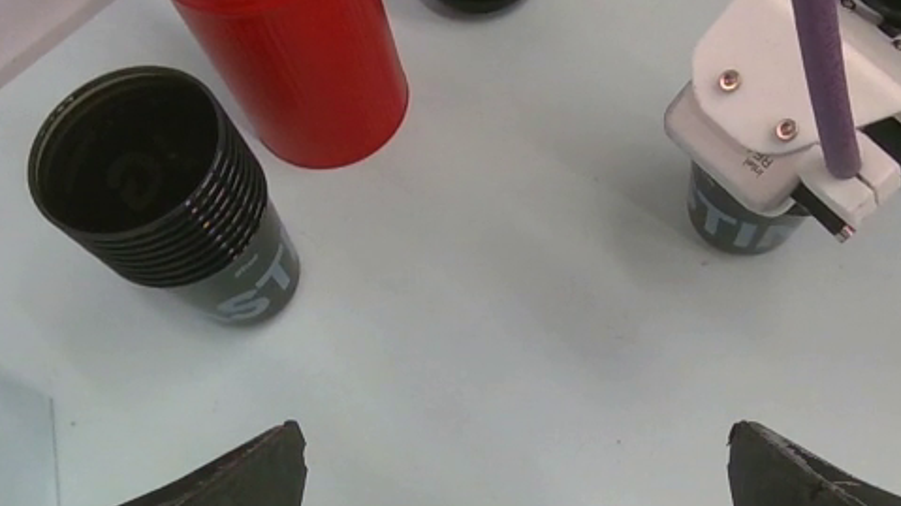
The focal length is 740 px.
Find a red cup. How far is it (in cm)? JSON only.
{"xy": [292, 29], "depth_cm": 36.7}
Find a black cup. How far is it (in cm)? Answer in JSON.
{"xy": [145, 173], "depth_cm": 37.5}
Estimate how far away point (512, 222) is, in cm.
45.3
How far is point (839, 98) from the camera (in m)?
0.156
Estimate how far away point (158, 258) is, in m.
0.327
